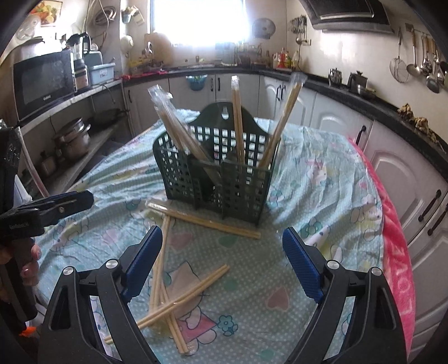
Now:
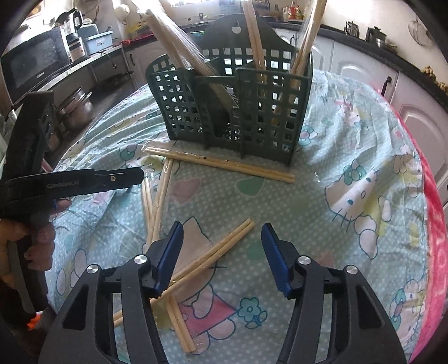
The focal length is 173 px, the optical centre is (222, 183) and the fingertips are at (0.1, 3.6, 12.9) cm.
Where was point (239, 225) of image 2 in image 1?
[219, 268]
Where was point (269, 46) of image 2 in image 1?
[249, 131]
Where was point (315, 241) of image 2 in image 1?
[272, 279]
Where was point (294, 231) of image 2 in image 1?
[257, 273]
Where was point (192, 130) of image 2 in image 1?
[186, 195]
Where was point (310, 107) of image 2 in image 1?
[282, 171]
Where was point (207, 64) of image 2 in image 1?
[201, 147]
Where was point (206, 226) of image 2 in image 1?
[195, 268]
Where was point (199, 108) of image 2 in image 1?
[192, 181]
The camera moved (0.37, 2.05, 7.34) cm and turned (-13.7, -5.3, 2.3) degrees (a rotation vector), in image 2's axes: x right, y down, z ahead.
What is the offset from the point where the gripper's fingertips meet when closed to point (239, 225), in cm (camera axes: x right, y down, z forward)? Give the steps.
Same point in image 1: (219, 268)
Lens distortion: small
With the camera's turn undone = (219, 268) rotated by (13.7, 5.3, -2.3) degrees = (237, 221)
Shift in y = 221 − 225 = -4 px, too small to triangulate
Depth ≈ 15.1 cm
Right of the camera ≈ 1.6 cm
Down from the camera ≈ 3.8 cm
From the fingertips = (right, down, depth) − fingertips = (1.6, 3.8, 15.1) − (0.1, 3.6, 12.9) = (1.5, 0.2, 2.2) cm
Is that point where the fingertips would close? no
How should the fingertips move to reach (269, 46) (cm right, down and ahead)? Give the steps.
Same point in image 1: (249, 131)
Lens distortion: too large to triangulate
Depth ≈ 14.3 cm
Right of the camera ≈ 5.3 cm
Down from the camera ≈ -15.5 cm
From the fingertips = (right, down, depth) − fingertips = (5.3, -15.5, 14.3) − (0.1, 3.6, 12.9) = (5.2, -19.1, 1.4) cm
Is that point where the fingertips would close? no
